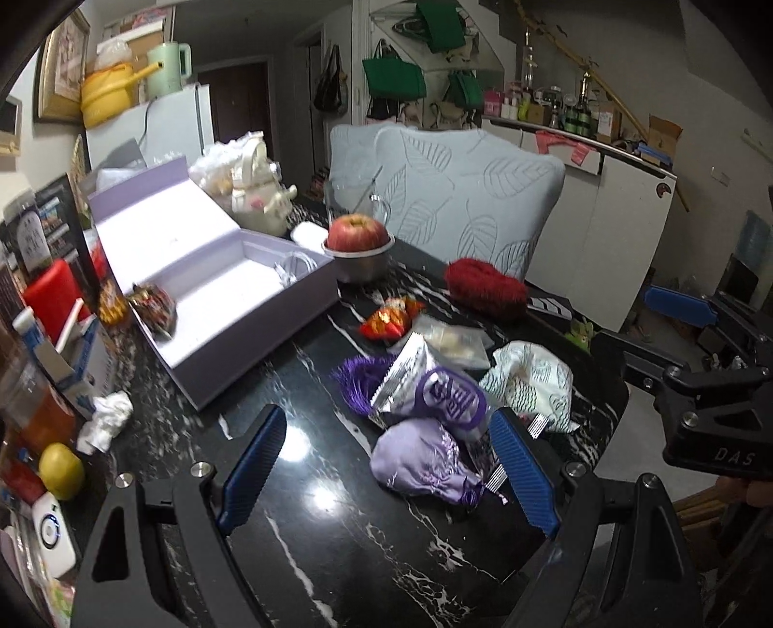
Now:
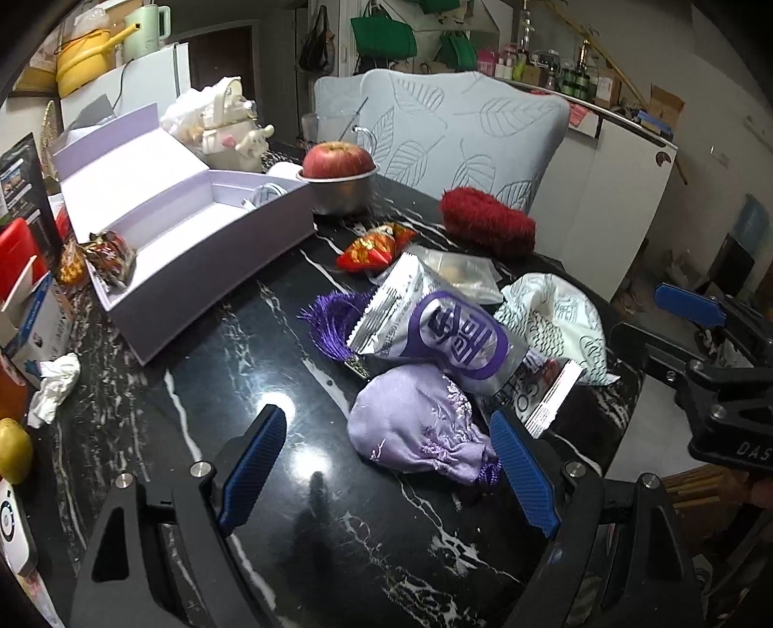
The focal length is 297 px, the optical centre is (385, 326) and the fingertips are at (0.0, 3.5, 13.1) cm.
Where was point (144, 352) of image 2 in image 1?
[198, 398]
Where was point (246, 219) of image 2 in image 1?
[282, 294]
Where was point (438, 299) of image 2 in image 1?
[437, 373]
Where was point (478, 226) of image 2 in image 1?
[477, 296]
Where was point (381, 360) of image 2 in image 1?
[395, 416]
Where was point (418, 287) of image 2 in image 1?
[423, 363]
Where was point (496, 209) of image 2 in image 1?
[493, 279]
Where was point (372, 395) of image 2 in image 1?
[388, 441]
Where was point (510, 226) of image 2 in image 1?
[504, 295]
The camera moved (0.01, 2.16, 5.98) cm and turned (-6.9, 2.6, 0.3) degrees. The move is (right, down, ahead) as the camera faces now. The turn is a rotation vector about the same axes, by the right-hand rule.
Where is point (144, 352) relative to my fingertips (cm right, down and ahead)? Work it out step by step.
In image 1: (198, 398)
Lens distortion: too large to triangulate
Estimated depth ≈ 17.2 cm
Right of the camera ≈ -18.4 cm
Down from the camera ≈ 2.0 cm
From the fingertips = (right, down, depth) − fingertips = (-18.4, 2.0, 17.2) − (0.0, 3.5, 13.1) = (-18.4, -1.5, 4.1) cm
Would closing now pinch that exact spot? no
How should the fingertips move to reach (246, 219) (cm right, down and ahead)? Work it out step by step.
In image 1: (282, 294)
Lens distortion: too large to triangulate
Estimated depth ≈ 21.7 cm
Right of the camera ≈ -11.6 cm
Down from the camera ≈ -9.0 cm
From the fingertips = (right, down, depth) − fingertips = (-11.6, -9.0, 21.7) − (0.0, 3.5, 13.1) = (-11.6, -12.5, 8.6) cm
Would closing now pinch that exact spot? no
